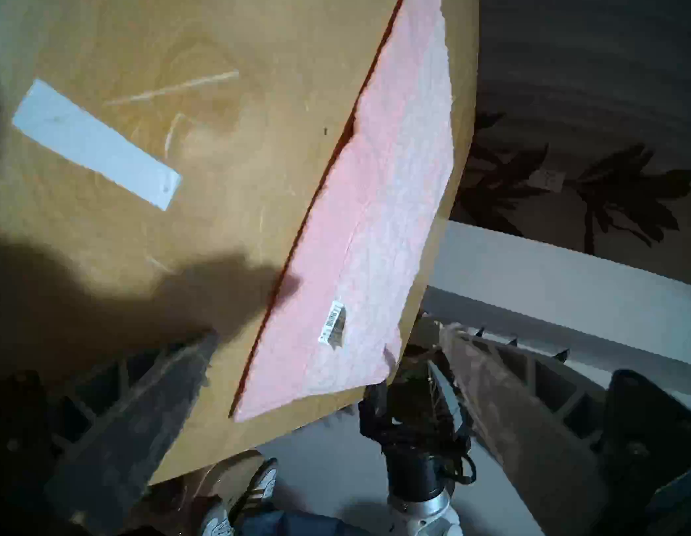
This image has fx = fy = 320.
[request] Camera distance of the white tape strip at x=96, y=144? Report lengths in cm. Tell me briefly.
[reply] The camera is separated from the white tape strip at x=96, y=144 by 6 centimeters.
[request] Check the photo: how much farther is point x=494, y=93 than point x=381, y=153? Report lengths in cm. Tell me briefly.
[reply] In this image, point x=494, y=93 is behind point x=381, y=153 by roughly 96 centimeters.
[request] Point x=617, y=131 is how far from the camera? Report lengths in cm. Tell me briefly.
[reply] From where the picture was taken, point x=617, y=131 is about 107 centimeters away.
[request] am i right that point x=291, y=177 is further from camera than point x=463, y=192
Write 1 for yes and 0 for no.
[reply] 0
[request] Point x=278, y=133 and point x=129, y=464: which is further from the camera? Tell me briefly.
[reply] Of point x=278, y=133 and point x=129, y=464, the one with the larger depth is point x=278, y=133.
